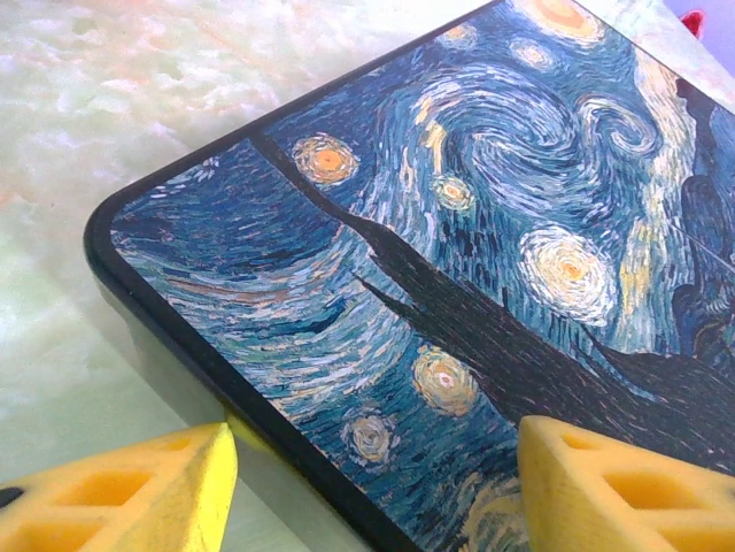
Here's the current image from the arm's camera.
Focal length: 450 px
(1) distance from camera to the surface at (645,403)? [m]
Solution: 0.110 metres
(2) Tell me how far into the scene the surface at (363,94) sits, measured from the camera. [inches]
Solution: 5.4 inches
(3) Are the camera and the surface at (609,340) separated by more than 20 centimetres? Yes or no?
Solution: No
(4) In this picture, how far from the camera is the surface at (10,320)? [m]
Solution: 0.154 metres
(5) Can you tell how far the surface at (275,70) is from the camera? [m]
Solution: 0.258 metres
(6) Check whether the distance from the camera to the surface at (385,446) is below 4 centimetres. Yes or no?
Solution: No
